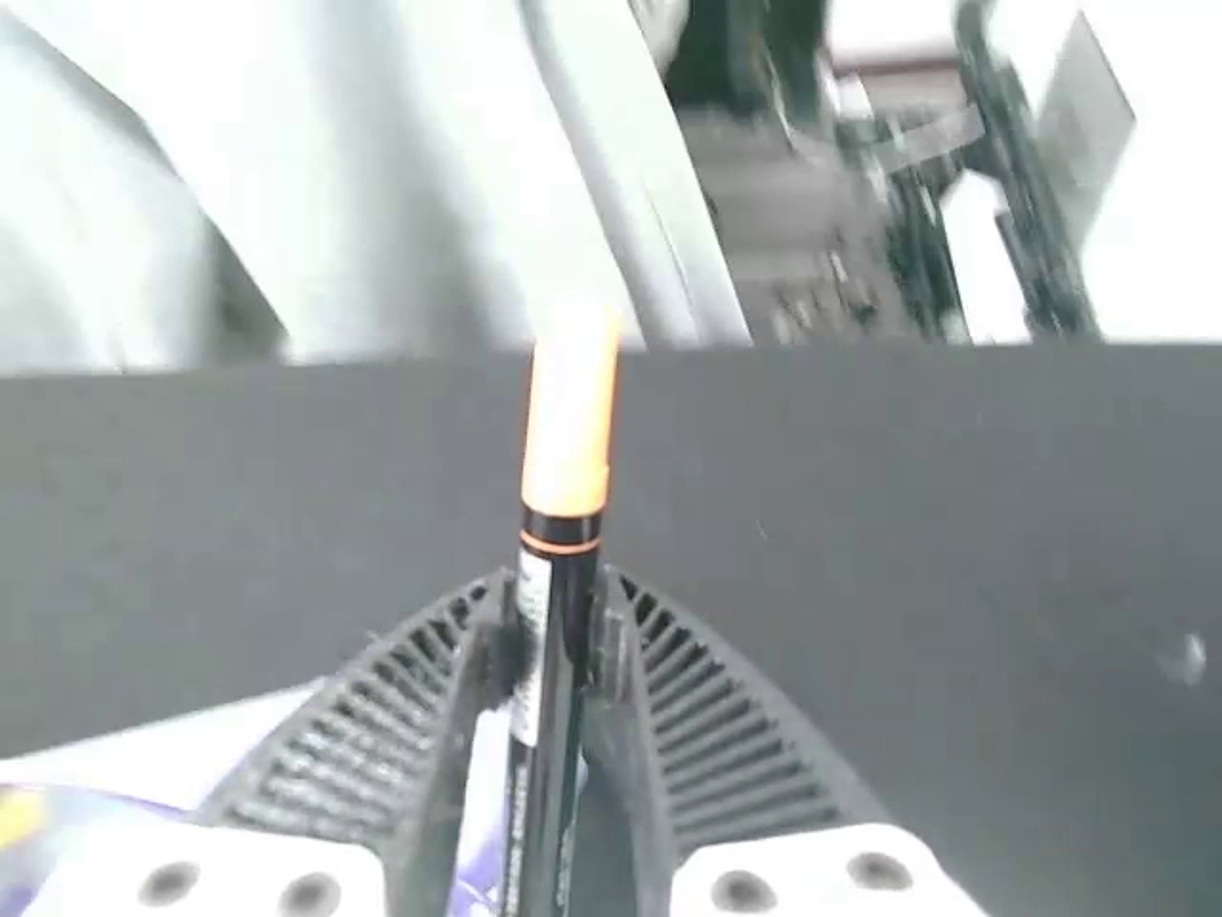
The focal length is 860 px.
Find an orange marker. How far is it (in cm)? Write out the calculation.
Pixel: (575, 352)
Opposite edges: (516, 610), (590, 616)
Size in the image = √((590 - 516)² + (616 - 610)²) = 74 px
True size ≈ 1.1 cm
Depth = focal length · true size / size in the image = 860 · 1.1 / 74 = 12.8 cm
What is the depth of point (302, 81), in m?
0.617
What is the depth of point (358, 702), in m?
0.099
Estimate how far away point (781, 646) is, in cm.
37.9
